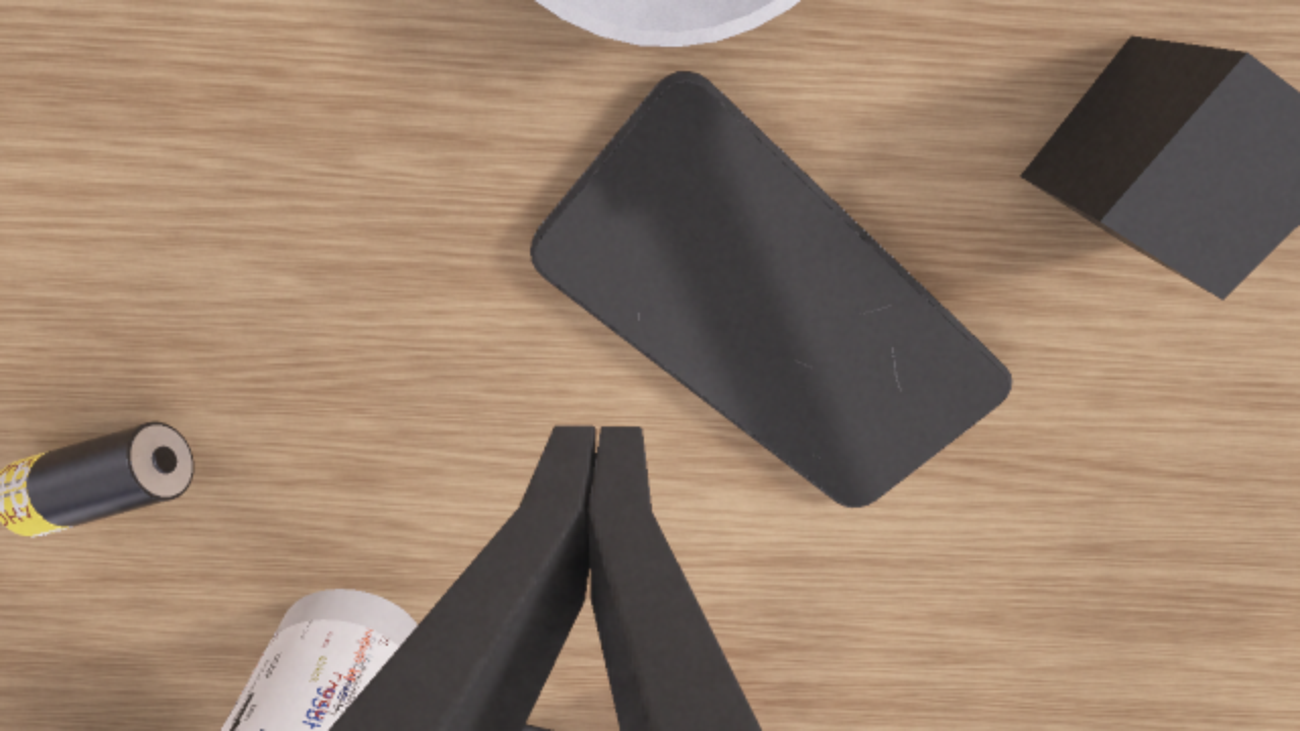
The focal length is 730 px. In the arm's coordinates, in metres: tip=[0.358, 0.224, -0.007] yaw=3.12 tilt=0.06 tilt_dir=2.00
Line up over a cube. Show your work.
Cube: at (1183, 159)
Spot straight below the gripper: (616, 276)
Gap right in the image ~ 0.128 m
Gap up in the image ~ 0.042 m
Image right, in the arm's axes = (cos(yaw), sin(yaw)) = (cos(3.12), sin(3.12)) = (-1.000, 0.022)
Image up, in the arm's axes = (-sin(yaw), cos(yaw)) = (-0.022, -1.000)
Move = gap right * image right + gap up * image up = 0.128 * (-1.000, 0.022) + 0.042 * (-0.022, -1.000) = (-0.129, -0.039) m
New position = tip + move = (0.358, 0.224) + (-0.129, -0.039) = (0.229, 0.185) m
Length of the move = sqrt((-0.129)**2 + (-0.039)**2) = 0.135 m
Lined up already (within 0.02 m)? 0.135 >= 0.02, so no
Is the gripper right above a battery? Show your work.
Battery: at (96, 480)
Spot straight below the gripper: (616, 276)
Gap right in the image ~ -0.159 m
Gap up in the image ~ -0.060 m
Image right, in the arm's axes = (cos(yaw), sin(yaw)) = (cos(3.12), sin(3.12)) = (-1.000, 0.022)
Image up, in the arm's axes = (-sin(yaw), cos(yaw)) = (-0.022, -1.000)
Move = gap right * image right + gap up * image up = -0.159 * (-1.000, 0.022) + (-0.060) * (-0.022, -1.000) = (0.160, 0.057) m
New position = tip + move = (0.358, 0.224) + (0.160, 0.057) = (0.518, 0.281) m
Length of the move = sqrt(0.160**2 + 0.057**2) = 0.170 m
Lined up (within 0.02 m)? 0.170 >= 0.02, so no
